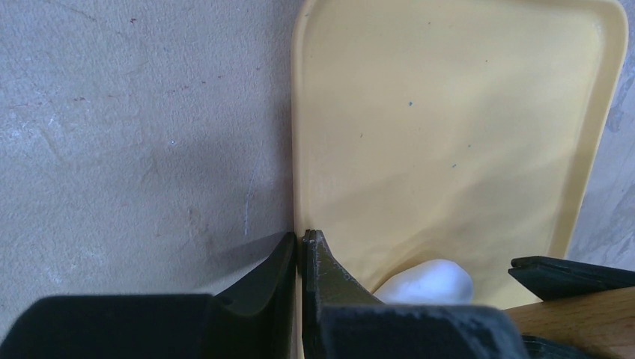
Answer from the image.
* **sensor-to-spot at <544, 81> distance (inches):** 7.6
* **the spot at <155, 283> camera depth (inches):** 5.1
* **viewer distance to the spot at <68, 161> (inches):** 4.2
